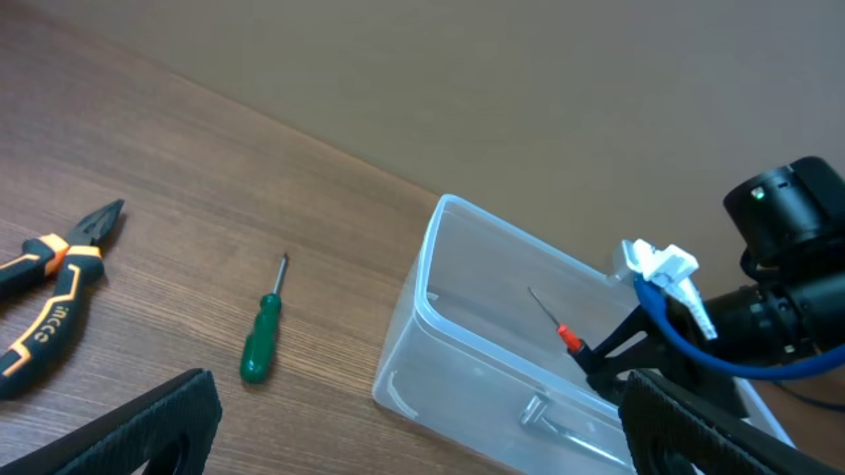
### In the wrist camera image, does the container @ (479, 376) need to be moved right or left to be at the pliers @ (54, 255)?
left

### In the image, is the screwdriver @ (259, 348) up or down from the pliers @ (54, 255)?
down

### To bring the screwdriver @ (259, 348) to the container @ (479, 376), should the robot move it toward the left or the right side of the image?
right

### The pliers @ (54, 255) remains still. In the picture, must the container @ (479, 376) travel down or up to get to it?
up

